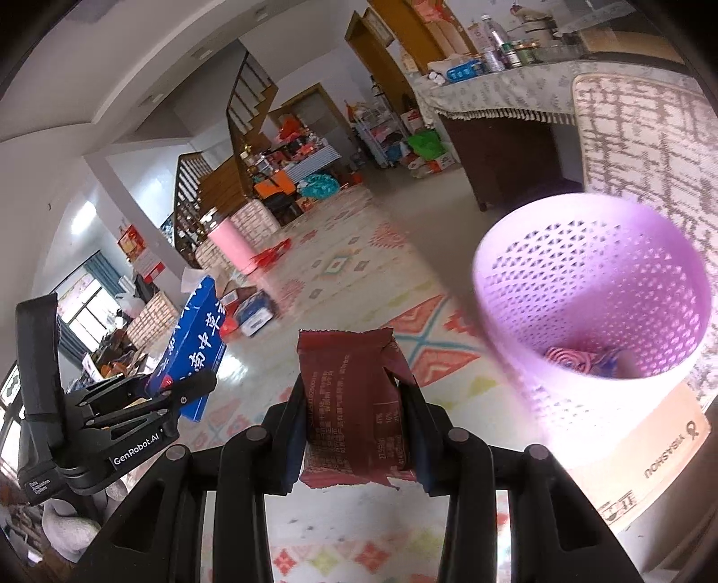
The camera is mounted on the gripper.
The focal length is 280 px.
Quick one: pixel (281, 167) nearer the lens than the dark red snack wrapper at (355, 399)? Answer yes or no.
No.

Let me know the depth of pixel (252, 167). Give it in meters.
2.679

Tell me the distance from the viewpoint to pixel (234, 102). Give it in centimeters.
361.6

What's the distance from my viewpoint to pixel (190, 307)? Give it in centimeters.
18.6

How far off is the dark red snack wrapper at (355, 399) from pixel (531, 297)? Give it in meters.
0.271

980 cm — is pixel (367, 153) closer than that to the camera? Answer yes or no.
Yes.

